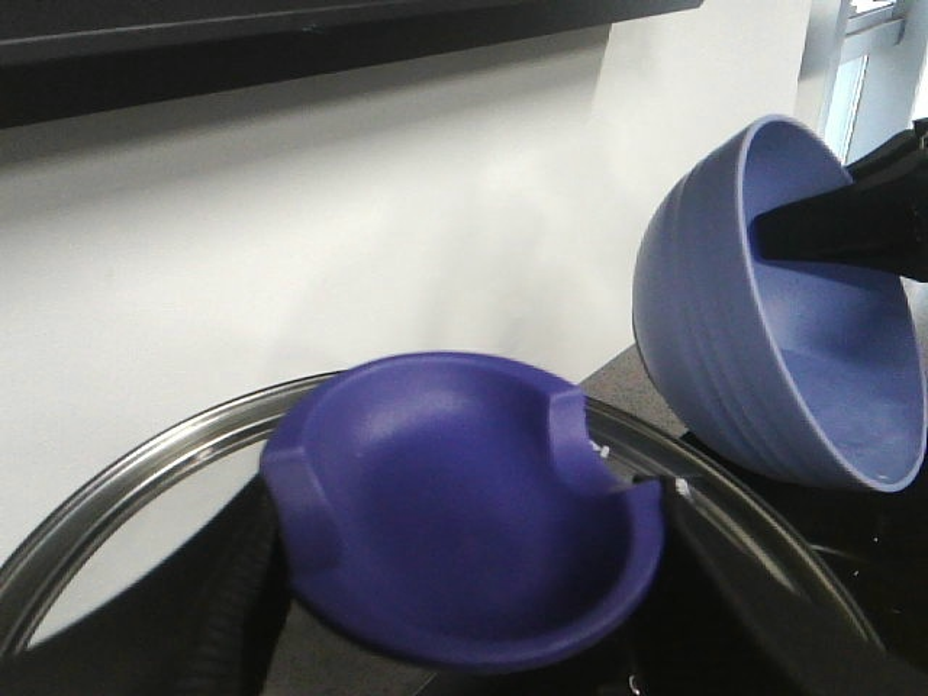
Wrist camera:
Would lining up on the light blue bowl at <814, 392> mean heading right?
Yes.
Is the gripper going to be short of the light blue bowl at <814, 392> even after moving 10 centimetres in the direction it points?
Yes.
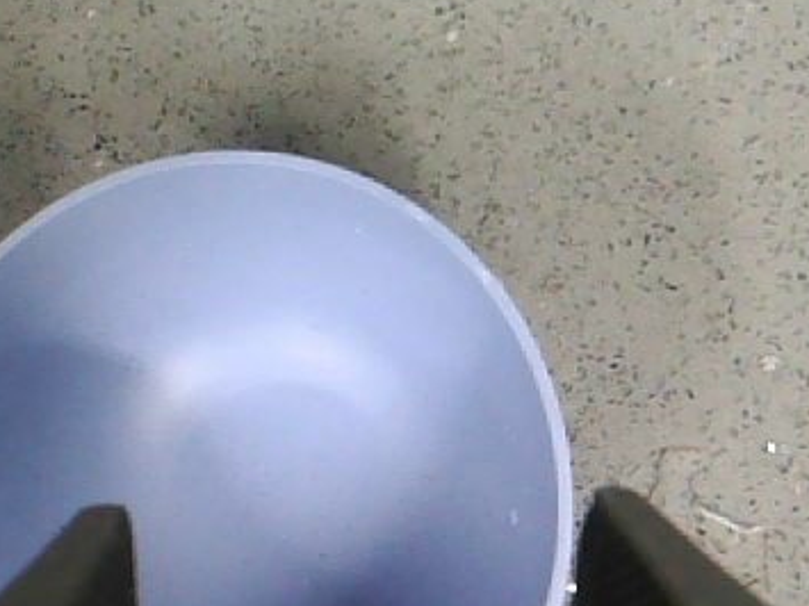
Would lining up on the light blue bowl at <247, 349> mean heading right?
No.
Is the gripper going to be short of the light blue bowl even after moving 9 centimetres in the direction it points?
Yes.
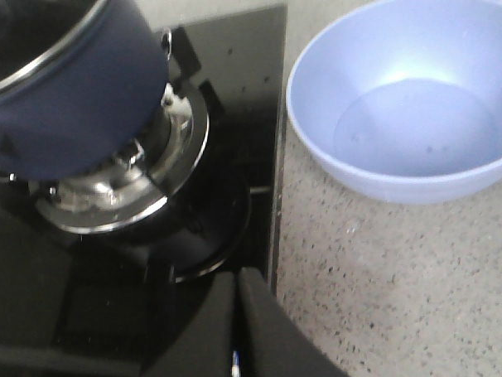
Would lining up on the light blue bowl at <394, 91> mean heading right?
Yes.
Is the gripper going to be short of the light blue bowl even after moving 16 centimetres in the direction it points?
Yes.
